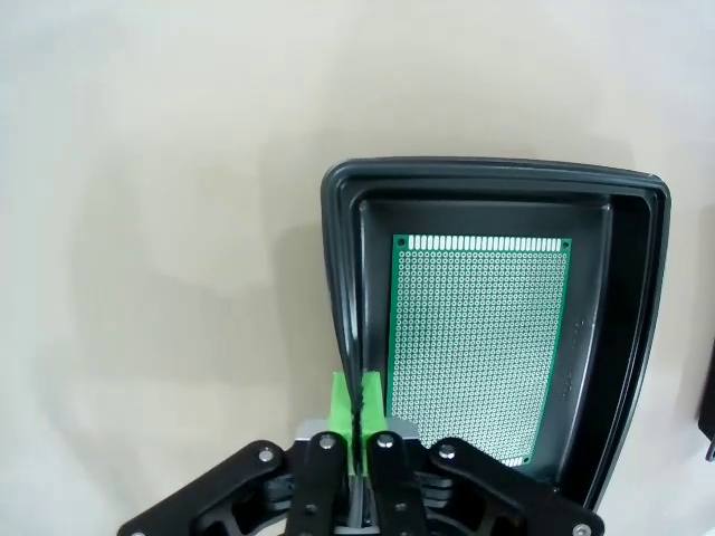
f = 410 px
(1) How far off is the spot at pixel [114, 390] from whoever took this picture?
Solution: 162 mm.
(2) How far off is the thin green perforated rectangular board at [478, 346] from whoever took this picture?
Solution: 161 mm.
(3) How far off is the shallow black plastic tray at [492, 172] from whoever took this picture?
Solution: 117 mm.
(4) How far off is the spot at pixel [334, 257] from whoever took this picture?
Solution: 119 mm.
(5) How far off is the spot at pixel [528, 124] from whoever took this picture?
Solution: 149 mm.
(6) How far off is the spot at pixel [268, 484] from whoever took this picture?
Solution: 90 mm.
